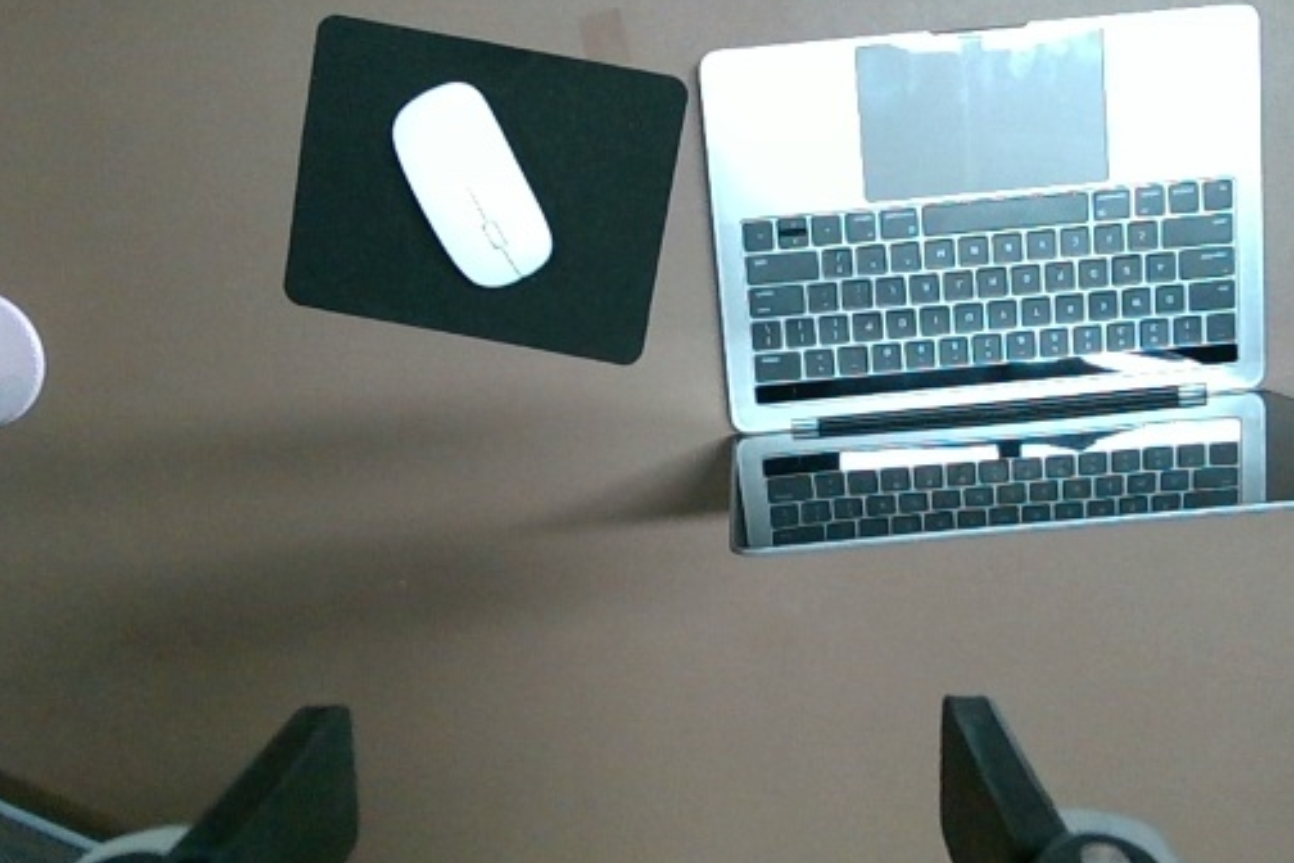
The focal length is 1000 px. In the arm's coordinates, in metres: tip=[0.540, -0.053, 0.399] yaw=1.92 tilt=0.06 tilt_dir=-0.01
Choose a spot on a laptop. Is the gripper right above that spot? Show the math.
Laptop: at (992, 232)
Where the gripper would land: (714, 353)
Offset right in the picture ≈ 0.155 m
Offset up in the picture ≈ 0.065 m
Picture right, in the arm's axes = (cos(yaw), sin(yaw)) = (cos(1.92), sin(1.92)) = (-0.342, 0.940)
Picture up, in the arm's axes = (-sin(yaw), cos(yaw)) = (-0.940, -0.342)
Move = offset right × picture right + offset up × picture up = 0.155 × (-0.342, 0.940) + 0.065 × (-0.940, -0.342) = (-0.114, 0.123) m
New position = tip + move = (0.540, -0.053) + (-0.114, 0.123) = (0.426, 0.070) m
Length of the move = √((-0.114)² + 0.123²) = 0.168 m
Lined up (within 0.02 m)? 0.168 ≥ 0.02, so no
